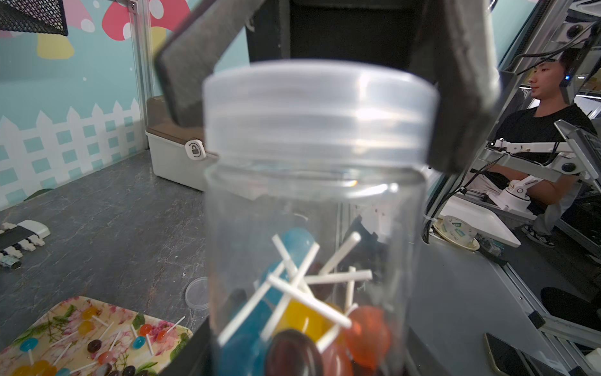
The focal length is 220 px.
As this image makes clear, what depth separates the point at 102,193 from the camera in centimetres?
55.0

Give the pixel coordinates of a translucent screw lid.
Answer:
(317, 104)

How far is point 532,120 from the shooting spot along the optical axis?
1.19 metres

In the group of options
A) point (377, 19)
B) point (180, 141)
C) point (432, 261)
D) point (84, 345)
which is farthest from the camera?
point (432, 261)

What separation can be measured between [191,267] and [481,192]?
142.6 cm

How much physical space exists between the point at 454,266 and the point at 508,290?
0.14m

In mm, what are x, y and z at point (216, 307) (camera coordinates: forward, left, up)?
(66, 25, -34)

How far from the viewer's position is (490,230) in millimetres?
834

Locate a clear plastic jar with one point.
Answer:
(311,228)

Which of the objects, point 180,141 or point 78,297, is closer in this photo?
point 78,297

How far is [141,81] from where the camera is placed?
2.321 feet

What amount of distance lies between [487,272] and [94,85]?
4.065 feet

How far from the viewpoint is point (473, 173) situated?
63.0 centimetres

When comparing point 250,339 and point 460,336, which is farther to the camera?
point 460,336

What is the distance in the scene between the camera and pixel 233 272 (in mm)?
61

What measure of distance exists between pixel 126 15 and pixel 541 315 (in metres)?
1.34

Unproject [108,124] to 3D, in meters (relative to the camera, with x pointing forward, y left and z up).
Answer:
(0.651, 0.582, 0.179)

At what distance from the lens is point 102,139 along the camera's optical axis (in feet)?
2.13

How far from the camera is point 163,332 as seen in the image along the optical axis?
339 mm
